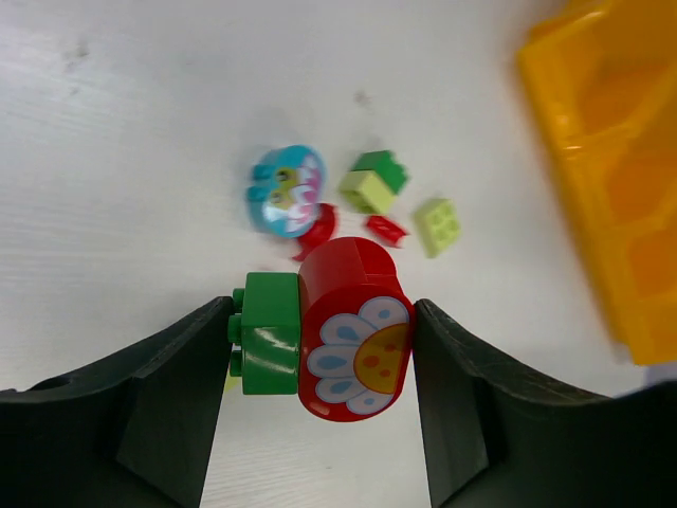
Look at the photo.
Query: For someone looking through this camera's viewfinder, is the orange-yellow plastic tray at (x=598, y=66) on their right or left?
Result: Right.
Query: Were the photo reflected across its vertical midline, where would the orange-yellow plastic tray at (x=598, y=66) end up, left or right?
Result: Left.
